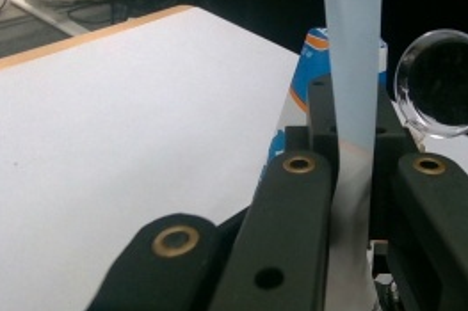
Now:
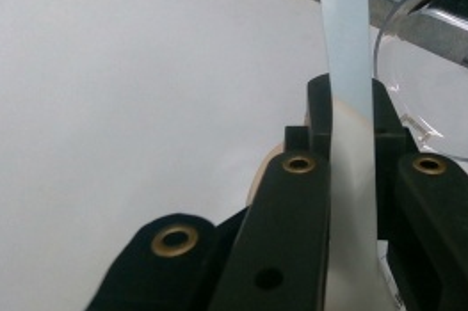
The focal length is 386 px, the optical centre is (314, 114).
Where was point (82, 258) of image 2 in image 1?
[198, 196]
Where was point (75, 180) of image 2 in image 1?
[200, 156]
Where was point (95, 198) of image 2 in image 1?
[210, 167]
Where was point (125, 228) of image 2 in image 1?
[225, 187]
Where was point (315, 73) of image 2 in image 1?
hidden
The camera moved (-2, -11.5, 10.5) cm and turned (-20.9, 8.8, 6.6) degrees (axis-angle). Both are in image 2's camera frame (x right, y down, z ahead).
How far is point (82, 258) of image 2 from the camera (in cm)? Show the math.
Same point in image 1: (198, 196)
Lens distortion: small
Corrected for the turn = (198, 196) rotated by (20.9, -8.8, -6.6) degrees = (134, 71)
Parallax in y = 71 - 258 = -187 px
Pixels from centre = 71 - 114 = -43 px
Depth = (focal length * move down - pixels from centre * move ahead) / parallax = (386 * (-11.5) - (-43) * 10.5) / (-187) = (-4439 - (-451.5)) / (-187) = -3987.5 / (-187) = 21.3 cm
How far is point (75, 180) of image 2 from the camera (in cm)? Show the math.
Same point in image 1: (200, 156)
Lens distortion: small
Corrected for the turn = (200, 156) rotated by (20.9, -8.8, -6.6) degrees = (126, 29)
Parallax in y = 29 - 180 = -151 px
Pixels from centre = 29 - 114 = -85 px
Depth = (focal length * move down - pixels from centre * move ahead) / parallax = (386 * (-11.5) - (-85) * 10.5) / (-151) = (-4439 - (-892.5)) / (-151) = -3546.5 / (-151) = 23.5 cm
